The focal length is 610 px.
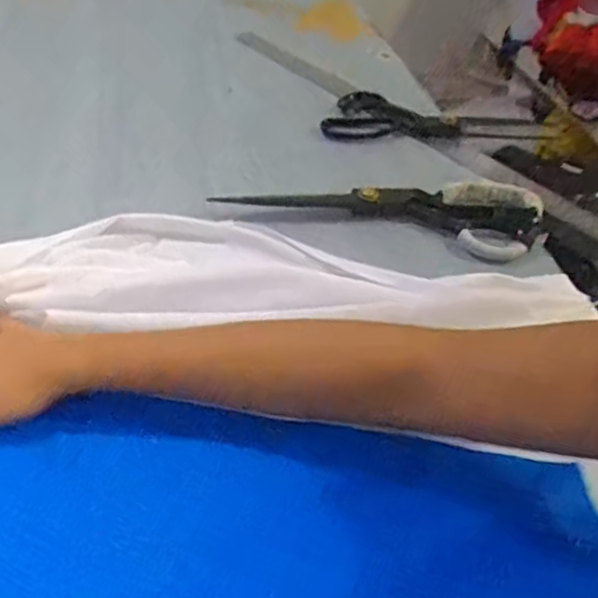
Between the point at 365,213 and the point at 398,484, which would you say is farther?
the point at 365,213

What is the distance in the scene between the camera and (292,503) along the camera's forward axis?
0.38 m

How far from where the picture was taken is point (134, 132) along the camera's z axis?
0.69 m

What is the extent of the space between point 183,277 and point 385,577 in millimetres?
278

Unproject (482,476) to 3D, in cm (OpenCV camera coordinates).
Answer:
(10.9, 10.6, 36.5)

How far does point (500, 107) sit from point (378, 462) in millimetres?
1371

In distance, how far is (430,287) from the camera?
0.46m

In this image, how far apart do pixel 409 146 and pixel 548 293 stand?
23.2cm

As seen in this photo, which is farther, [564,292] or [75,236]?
[75,236]

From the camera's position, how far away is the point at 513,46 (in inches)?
57.67

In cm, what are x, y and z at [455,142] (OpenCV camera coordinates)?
(16.0, -16.0, 62.8)

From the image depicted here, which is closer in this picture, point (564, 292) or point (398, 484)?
point (398, 484)

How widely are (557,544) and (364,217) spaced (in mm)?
302

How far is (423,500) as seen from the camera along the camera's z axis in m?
0.37

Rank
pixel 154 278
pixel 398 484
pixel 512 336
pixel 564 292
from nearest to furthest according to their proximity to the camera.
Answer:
pixel 512 336 < pixel 398 484 < pixel 564 292 < pixel 154 278

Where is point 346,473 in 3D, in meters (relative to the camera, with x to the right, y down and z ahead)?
(0.030, 0.108, 0.381)

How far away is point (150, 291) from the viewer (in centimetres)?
50.5

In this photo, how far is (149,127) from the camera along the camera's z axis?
0.68m

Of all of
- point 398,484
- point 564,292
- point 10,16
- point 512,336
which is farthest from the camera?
point 10,16

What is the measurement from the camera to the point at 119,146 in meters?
0.69

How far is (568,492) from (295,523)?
0.527 ft

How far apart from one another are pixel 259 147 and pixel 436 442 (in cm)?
40.3

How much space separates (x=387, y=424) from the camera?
382mm
